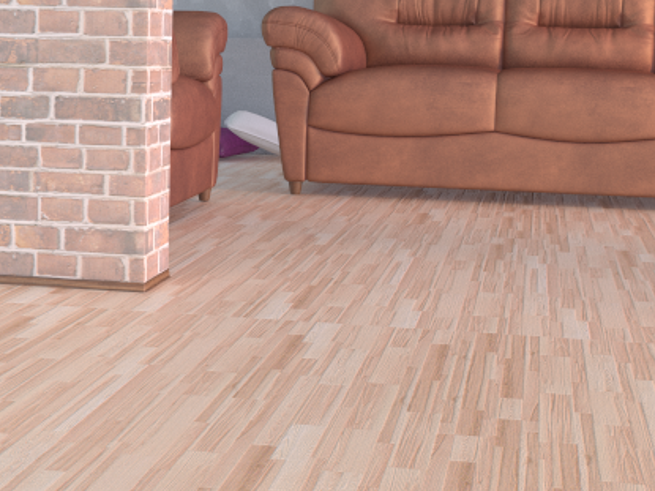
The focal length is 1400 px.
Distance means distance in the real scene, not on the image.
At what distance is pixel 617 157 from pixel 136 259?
2.21 m

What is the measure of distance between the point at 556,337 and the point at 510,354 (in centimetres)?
19

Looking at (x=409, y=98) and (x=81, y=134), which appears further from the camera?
(x=409, y=98)

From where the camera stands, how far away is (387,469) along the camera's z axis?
183 centimetres

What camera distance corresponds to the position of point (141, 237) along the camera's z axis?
298 cm

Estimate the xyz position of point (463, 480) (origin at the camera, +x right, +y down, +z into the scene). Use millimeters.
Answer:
(171, 297, 1799)

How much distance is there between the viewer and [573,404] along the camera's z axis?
2.19 meters

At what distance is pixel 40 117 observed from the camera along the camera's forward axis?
297 centimetres

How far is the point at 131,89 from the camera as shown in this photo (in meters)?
2.93

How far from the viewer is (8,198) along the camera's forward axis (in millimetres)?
3008

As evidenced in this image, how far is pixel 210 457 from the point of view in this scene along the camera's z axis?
6.09 ft

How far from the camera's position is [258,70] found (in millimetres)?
6402

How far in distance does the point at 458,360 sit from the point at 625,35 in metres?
3.06

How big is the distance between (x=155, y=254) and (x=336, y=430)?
116 cm

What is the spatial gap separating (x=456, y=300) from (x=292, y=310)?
1.25 ft

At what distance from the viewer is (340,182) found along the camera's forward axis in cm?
483

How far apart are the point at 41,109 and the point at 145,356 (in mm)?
795

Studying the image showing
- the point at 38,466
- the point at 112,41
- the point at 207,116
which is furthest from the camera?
the point at 207,116

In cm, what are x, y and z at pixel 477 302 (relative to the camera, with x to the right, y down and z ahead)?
(32, 12, 300)

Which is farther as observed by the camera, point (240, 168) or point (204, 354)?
point (240, 168)

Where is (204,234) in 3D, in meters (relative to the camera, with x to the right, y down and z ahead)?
(-0.34, -0.03, 3.87)

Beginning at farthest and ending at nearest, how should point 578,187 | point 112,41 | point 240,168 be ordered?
point 240,168, point 578,187, point 112,41

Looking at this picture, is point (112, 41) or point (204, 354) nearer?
point (204, 354)
